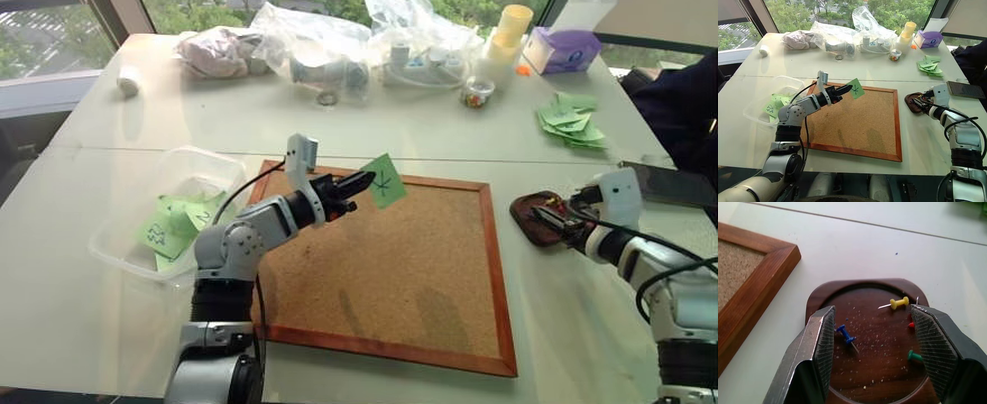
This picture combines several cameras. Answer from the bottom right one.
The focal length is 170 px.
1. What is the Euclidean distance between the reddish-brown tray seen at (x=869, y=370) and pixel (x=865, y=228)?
5.8 inches
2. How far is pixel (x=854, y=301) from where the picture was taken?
5.4 inches
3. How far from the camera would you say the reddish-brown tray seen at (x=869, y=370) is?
4.4 inches
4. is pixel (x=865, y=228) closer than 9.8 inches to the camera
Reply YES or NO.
YES
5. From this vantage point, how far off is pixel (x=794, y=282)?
5.8 inches
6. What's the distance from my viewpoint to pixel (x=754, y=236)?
6.2 inches
